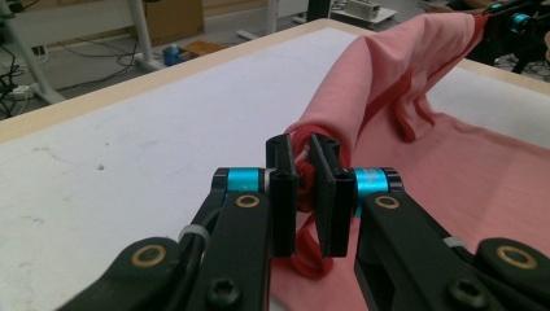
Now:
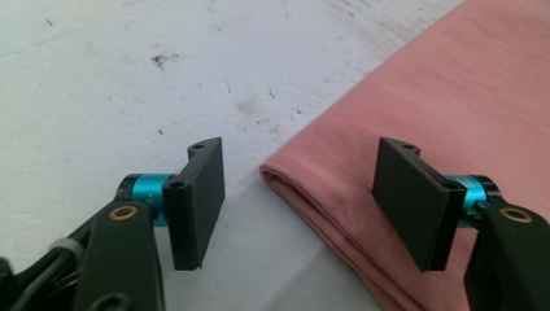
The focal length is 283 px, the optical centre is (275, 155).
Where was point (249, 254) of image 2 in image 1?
out of view
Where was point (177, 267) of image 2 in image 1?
on the gripper
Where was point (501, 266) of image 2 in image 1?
on the gripper
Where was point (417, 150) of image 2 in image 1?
on the gripper
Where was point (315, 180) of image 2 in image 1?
out of view
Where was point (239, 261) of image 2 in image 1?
out of view
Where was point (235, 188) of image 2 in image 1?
out of view
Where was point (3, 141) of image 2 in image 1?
out of view
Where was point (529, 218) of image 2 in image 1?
on the gripper
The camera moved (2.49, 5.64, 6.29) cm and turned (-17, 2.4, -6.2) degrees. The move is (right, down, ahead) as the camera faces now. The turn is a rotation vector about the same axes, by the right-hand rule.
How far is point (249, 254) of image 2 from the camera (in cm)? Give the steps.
In image 1: out of view, so can't triangulate
Depth by eye ≈ 9.8 cm
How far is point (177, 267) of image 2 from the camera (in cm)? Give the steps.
In image 1: it moves with the camera, so can't triangulate
Depth by eye ≈ 7.0 cm
